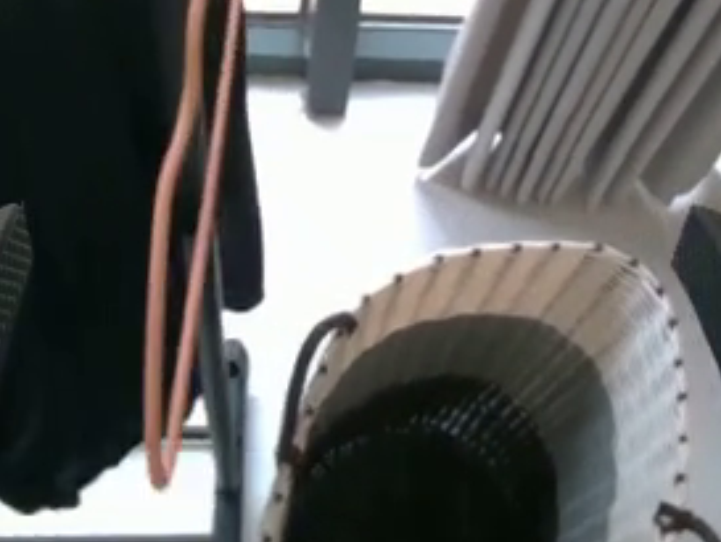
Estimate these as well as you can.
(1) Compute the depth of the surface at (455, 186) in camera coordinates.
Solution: 169 cm or so.
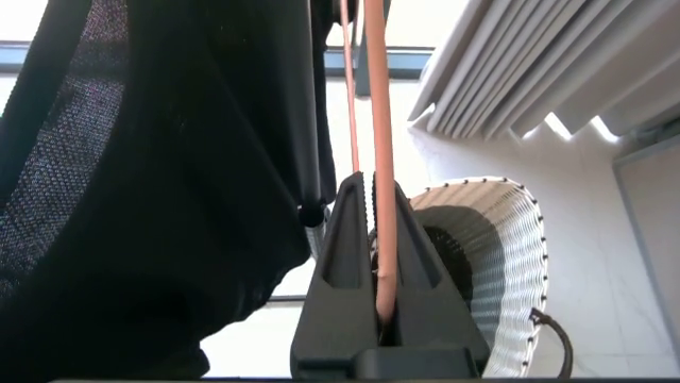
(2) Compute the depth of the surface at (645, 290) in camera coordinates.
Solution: 132 cm or so.
